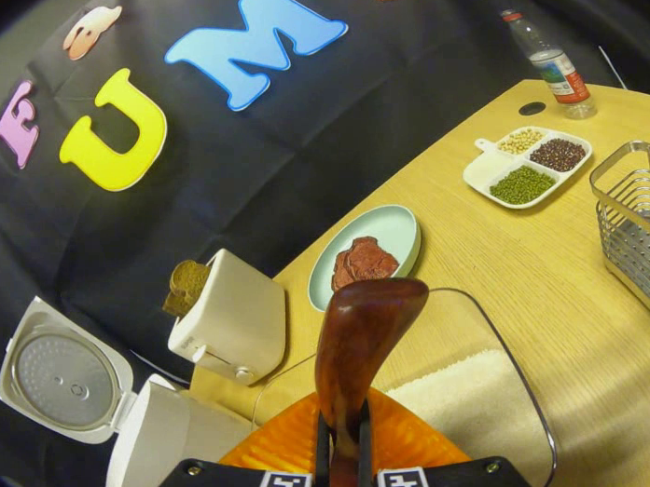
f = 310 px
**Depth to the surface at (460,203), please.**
It's about 402 millimetres away.

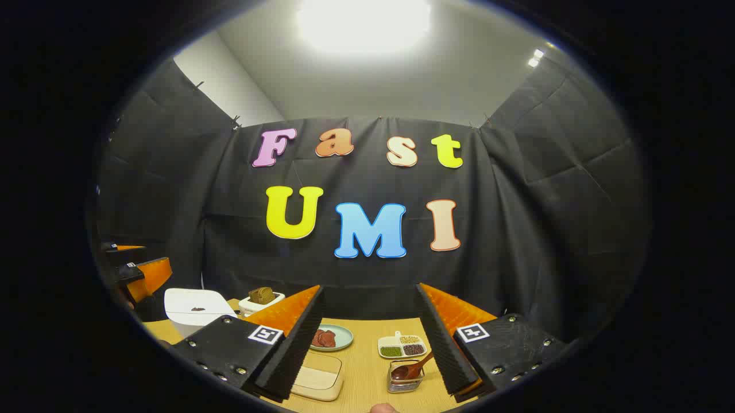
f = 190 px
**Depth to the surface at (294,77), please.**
It's about 1637 millimetres away.

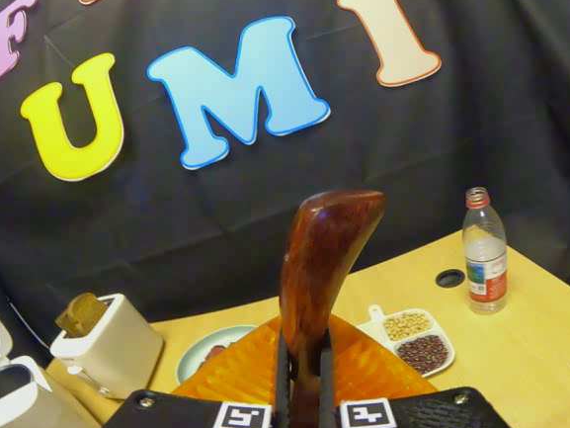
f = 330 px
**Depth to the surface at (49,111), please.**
It's about 617 millimetres away.

